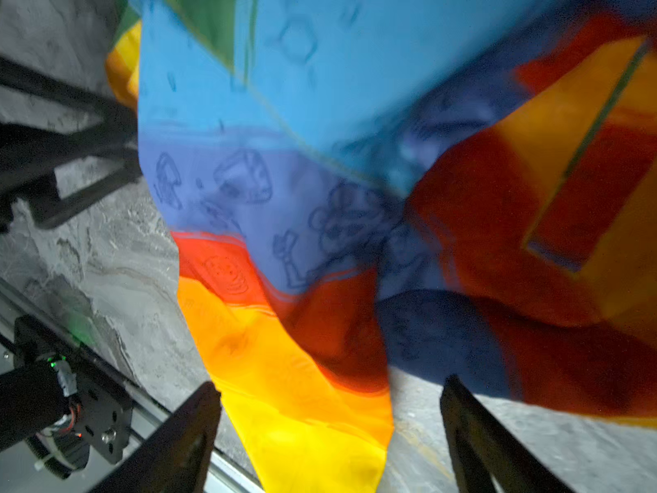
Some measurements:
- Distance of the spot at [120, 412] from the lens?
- 267 mm.
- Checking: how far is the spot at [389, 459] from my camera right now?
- 174 mm.
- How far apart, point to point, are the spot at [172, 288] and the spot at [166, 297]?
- 11 mm.
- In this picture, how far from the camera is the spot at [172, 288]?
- 232 mm.
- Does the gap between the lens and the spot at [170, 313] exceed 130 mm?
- Yep.
